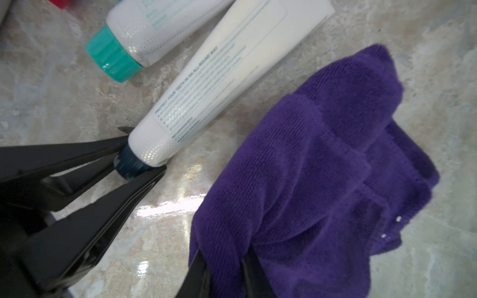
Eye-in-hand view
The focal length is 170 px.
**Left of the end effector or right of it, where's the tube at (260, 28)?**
right

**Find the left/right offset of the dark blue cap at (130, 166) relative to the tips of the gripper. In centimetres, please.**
left by 7.2 centimeters

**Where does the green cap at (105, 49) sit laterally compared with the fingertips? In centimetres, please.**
left by 7.7 centimeters

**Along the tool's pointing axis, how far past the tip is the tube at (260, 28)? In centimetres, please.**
around 6.3 centimeters

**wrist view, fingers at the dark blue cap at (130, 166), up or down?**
up

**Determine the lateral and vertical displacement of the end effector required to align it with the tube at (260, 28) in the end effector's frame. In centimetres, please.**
right by 1.8 centimeters / up by 10.4 centimeters

